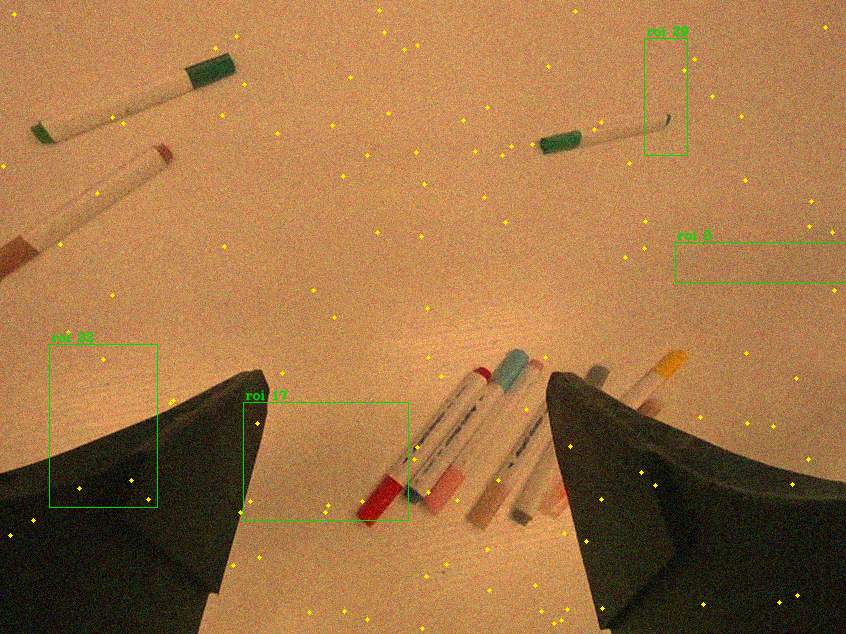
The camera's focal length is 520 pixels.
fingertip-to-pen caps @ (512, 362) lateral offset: 6 centimetres to the right
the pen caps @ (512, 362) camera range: 35 centimetres
